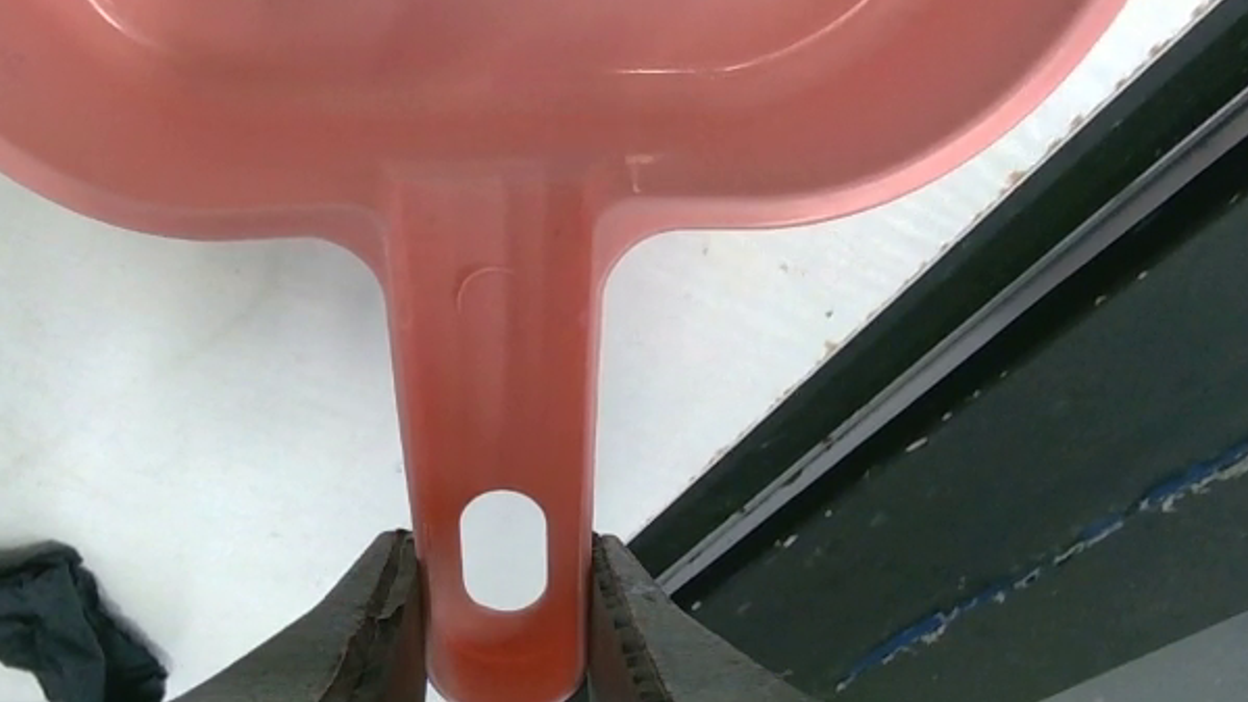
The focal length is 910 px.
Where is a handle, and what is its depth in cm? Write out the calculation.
Position in the image: (492, 276)
Endpoints: (404, 451), (593, 438)
Size in pixels = sqrt((593 - 404)^2 + (451 - 438)^2) = 189 px
True size ≈ 2.6 cm
Depth = focal length * true size / size in pixels = 910 * 2.6 / 189 = 12.5 cm
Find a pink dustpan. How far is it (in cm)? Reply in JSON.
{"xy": [451, 109], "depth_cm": 12.4}
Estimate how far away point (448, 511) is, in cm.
12.9
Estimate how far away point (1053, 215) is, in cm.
16.2
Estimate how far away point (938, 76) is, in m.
0.110
